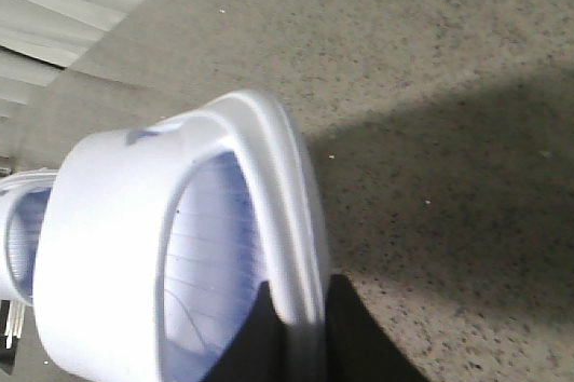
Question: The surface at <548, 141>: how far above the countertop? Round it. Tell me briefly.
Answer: Its height is 0 in.

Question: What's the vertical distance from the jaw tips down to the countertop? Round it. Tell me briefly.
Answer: I'd estimate 6 in.

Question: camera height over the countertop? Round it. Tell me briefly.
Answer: The camera is at 9 in.

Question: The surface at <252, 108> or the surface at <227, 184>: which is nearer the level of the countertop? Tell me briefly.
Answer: It's the surface at <227, 184>.

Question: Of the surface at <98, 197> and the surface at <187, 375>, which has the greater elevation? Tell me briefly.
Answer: It's the surface at <98, 197>.

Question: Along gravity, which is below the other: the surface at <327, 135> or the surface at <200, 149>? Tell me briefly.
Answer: It's the surface at <327, 135>.

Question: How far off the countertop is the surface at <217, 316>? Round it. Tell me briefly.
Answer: Its height is 5 in.

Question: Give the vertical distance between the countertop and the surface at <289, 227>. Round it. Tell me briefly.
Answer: It's 6 in up.

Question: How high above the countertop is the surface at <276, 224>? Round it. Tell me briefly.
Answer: Its height is 7 in.

